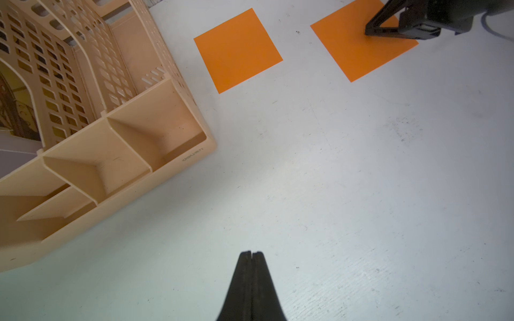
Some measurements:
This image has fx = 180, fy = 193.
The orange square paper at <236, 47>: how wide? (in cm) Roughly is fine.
12 cm
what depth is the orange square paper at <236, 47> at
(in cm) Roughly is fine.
31 cm
